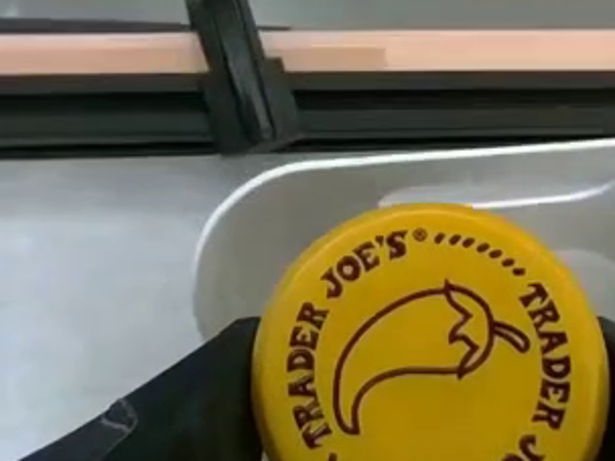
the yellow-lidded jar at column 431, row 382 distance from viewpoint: 8.3 centimeters.
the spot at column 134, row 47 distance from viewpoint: 21.6 centimeters.
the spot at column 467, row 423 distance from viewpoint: 8.1 centimeters.
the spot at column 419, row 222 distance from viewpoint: 8.8 centimeters.
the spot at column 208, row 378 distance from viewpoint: 8.1 centimeters.
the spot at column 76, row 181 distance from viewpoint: 21.2 centimeters.
